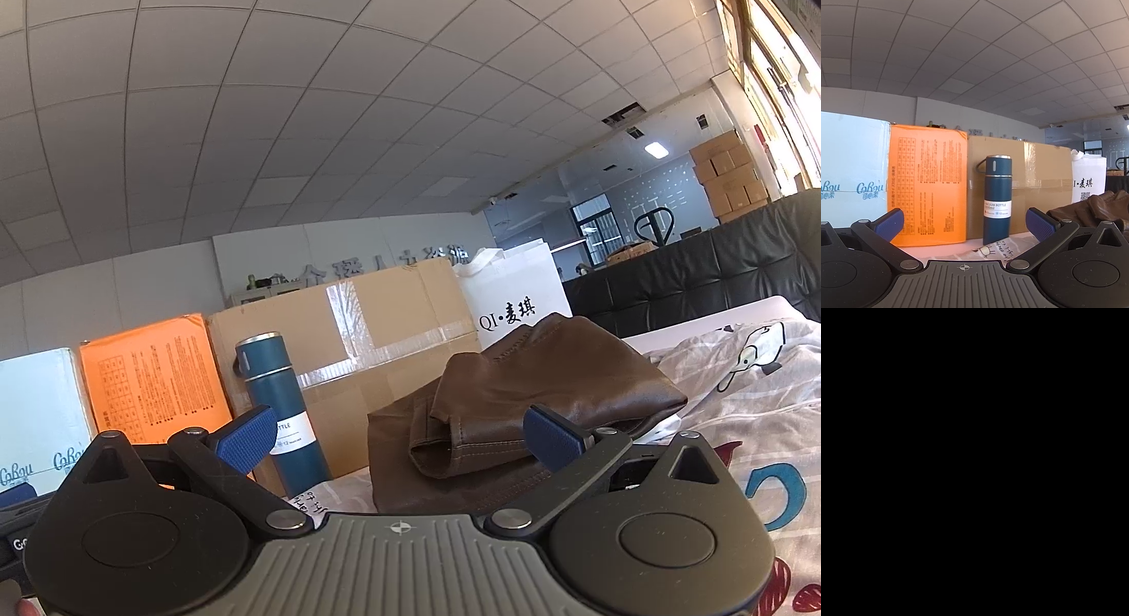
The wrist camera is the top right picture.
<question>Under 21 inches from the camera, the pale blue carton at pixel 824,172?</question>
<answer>yes</answer>
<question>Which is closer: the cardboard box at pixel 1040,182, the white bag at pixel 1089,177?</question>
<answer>the cardboard box</answer>
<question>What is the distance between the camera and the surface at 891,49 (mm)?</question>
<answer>2246 millimetres</answer>
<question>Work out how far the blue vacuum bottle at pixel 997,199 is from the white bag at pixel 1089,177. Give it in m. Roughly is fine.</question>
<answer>0.50 metres</answer>
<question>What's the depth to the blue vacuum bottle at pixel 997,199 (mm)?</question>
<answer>420 millimetres</answer>
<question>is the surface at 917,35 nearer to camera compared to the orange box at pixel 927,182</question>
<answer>no</answer>
